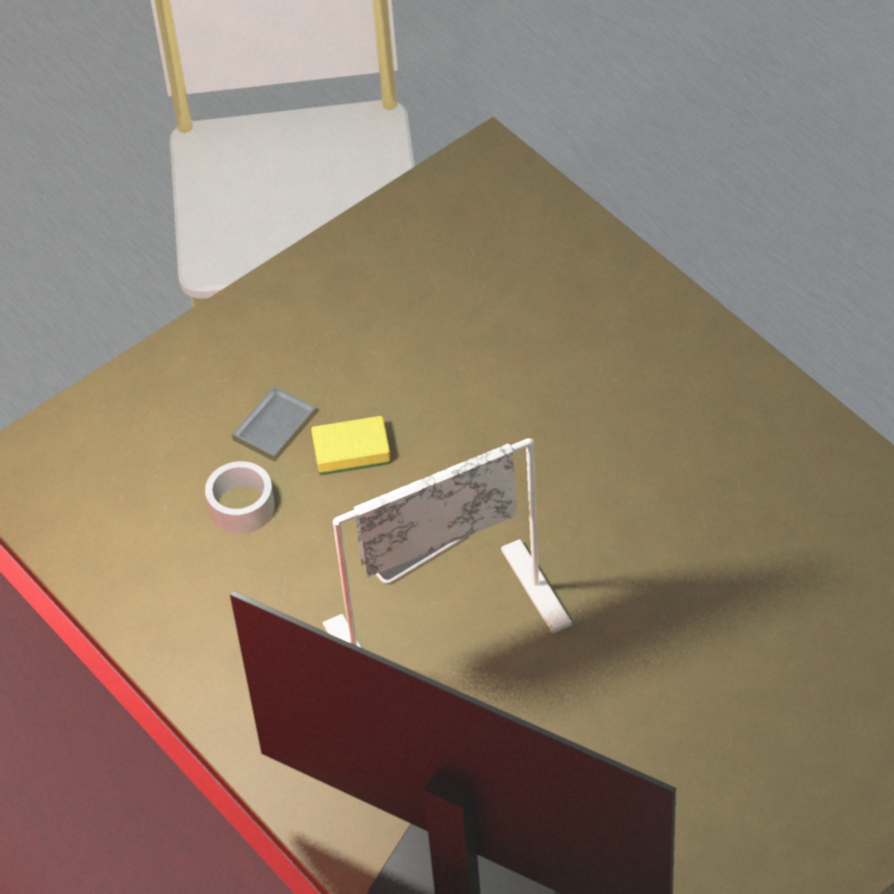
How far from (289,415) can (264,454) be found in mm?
81

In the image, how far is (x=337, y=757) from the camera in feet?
11.480

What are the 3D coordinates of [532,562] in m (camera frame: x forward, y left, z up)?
(3.840, -0.119, -0.161)

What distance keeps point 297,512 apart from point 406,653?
0.973 ft

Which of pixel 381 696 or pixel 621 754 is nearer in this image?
pixel 381 696

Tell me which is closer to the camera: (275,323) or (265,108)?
(275,323)

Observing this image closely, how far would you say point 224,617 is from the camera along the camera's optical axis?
389.1 centimetres

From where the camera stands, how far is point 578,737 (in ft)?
12.271

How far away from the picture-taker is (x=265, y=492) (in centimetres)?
396.1

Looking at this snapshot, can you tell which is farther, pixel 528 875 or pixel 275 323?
pixel 275 323

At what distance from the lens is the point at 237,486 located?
4028mm

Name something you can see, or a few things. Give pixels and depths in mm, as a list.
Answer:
- sponge [350, 445]: 4027 mm

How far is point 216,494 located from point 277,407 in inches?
7.38

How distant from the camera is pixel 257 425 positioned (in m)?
4.095

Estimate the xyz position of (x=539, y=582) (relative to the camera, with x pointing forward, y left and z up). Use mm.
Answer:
(3885, -130, -191)

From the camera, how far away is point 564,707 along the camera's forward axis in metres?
3.771

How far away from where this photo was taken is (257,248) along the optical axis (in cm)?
490.3

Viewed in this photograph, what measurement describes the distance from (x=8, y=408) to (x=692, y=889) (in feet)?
7.112
